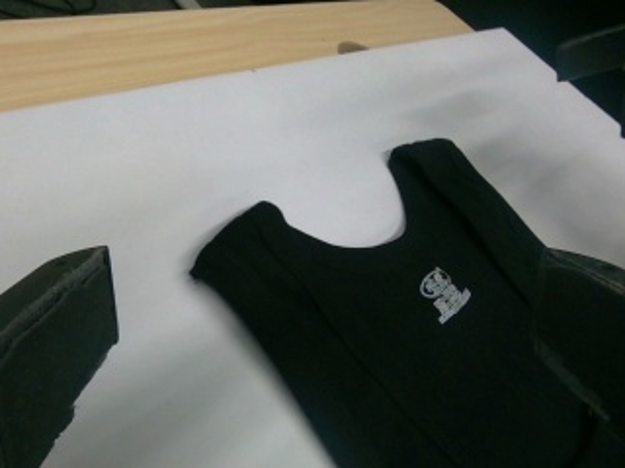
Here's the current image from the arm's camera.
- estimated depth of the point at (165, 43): 29 cm.
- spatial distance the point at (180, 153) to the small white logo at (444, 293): 15 cm.
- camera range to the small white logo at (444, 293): 22 cm.
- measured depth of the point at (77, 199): 17 cm.
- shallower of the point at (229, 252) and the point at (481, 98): The point at (229, 252).
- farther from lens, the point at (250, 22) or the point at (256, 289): The point at (250, 22).
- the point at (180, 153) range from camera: 21 cm.
